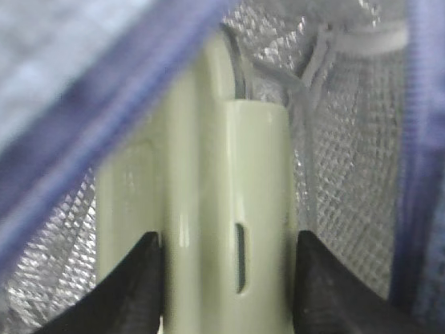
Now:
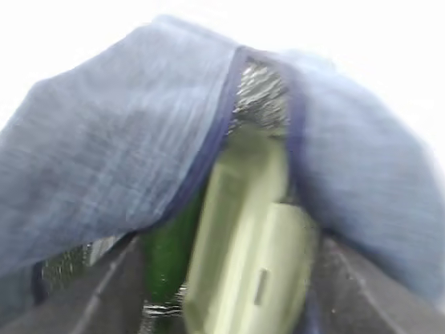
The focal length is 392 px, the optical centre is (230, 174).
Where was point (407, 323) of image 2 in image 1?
on the gripper
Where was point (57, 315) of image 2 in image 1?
on the gripper
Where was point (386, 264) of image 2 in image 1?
moved
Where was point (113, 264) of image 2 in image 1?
on the gripper
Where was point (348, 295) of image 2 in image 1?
on the gripper
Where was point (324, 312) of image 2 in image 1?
on the gripper
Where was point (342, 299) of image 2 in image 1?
on the gripper
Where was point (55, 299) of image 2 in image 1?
on the gripper
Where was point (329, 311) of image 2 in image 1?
on the gripper
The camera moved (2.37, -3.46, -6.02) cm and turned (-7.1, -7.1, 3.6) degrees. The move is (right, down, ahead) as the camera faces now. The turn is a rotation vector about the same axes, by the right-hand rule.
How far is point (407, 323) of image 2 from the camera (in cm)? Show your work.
Same point in image 1: it moves with the camera, so can't triangulate
Depth ≈ 7.2 cm
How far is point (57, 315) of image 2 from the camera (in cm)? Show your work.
Same point in image 1: it moves with the camera, so can't triangulate
Depth ≈ 7.5 cm
